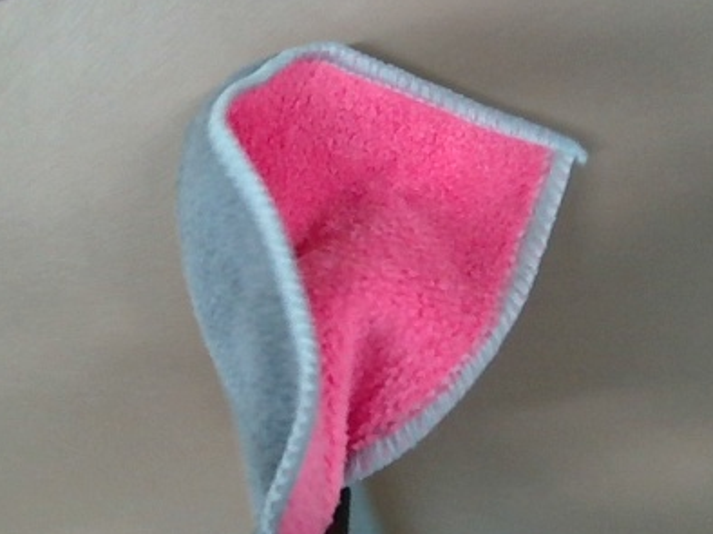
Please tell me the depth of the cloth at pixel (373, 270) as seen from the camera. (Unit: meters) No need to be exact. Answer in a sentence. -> The range from the camera to the cloth at pixel (373, 270) is 0.19 m.
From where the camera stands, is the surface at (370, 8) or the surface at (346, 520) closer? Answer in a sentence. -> Between the surface at (370, 8) and the surface at (346, 520), the lens is nearest to the surface at (346, 520).
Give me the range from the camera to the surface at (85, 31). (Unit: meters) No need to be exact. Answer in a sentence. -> The distance from the camera to the surface at (85, 31) is 0.19 m.
